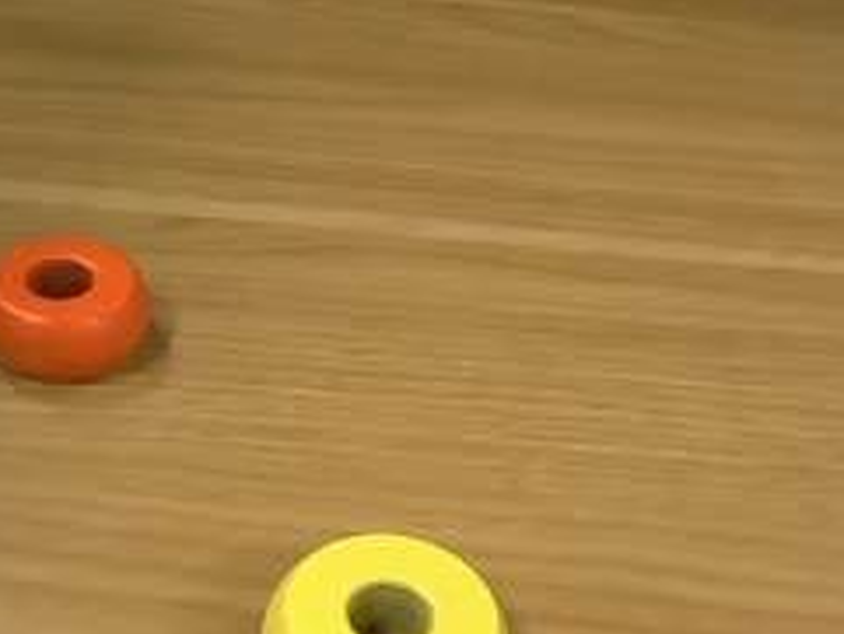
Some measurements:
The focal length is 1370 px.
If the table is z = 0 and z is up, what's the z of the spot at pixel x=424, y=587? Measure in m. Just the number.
0.020
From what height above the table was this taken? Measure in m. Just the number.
0.226
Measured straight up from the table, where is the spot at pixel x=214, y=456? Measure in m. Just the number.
0.000
